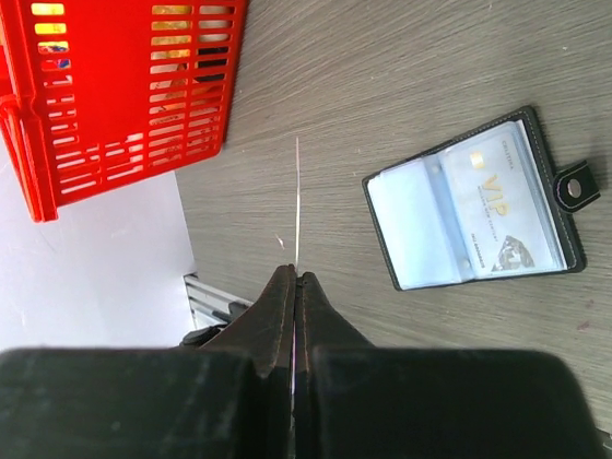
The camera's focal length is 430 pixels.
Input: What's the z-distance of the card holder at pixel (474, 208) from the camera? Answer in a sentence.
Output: From the viewpoint of this photo, the card holder at pixel (474, 208) is 29.0 centimetres away.
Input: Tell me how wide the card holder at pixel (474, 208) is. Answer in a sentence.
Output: The real width of the card holder at pixel (474, 208) is roughly 9.9 centimetres.
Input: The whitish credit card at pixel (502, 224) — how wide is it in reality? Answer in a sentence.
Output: A gripper closing on the whitish credit card at pixel (502, 224) needs an opening of about 5.7 centimetres.
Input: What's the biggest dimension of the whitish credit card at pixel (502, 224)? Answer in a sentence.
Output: The estimate for the length of the whitish credit card at pixel (502, 224) is 9.3 centimetres.
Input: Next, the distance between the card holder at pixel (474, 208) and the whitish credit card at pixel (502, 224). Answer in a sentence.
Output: A string stretched from the card holder at pixel (474, 208) to the whitish credit card at pixel (502, 224) would measure 2.1 centimetres.
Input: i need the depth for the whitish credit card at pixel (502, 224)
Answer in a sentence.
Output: From the lens, the whitish credit card at pixel (502, 224) is about 27.7 centimetres away.
